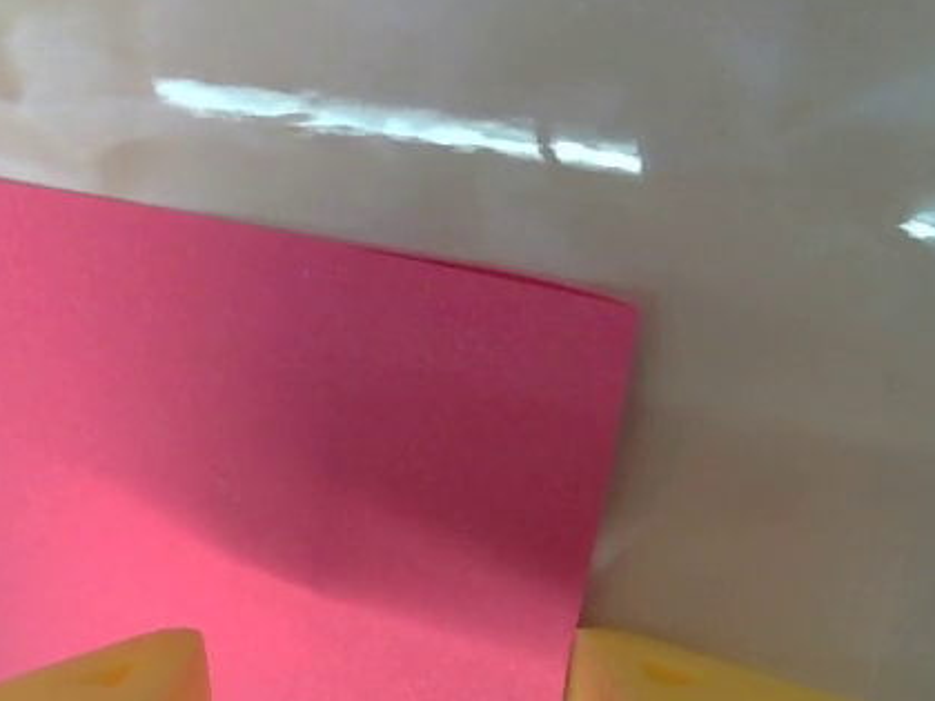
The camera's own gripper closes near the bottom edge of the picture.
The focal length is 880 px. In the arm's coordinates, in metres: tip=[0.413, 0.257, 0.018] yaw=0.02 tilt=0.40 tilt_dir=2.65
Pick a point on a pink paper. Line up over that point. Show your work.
Pink paper: at (306, 448)
Where the gripper would land: (413, 630)
Error right in the picture ≈ -0.013 m
Error up in the picture ≈ 0.021 m
Picture right, in the arm's axes = (cos(yaw), sin(yaw)) = (cos(0.02), sin(0.02)) = (1.000, 0.020)
Picture up, in the arm's axes = (-sin(yaw), cos(yaw)) = (-0.020, 1.000)
Move = error right · picture right + error up · picture up = -0.013 · (1.000, 0.020) + 0.021 · (-0.020, 1.000) = (-0.013, 0.021) m
Goal = tip + move = (0.413, 0.257) + (-0.013, 0.021) = (0.400, 0.278) m
Length of the move = √((-0.013)² + 0.021²) = 0.025 m
Lined up to begin with (within 0.02 m)? 0.025 ≥ 0.02, so no
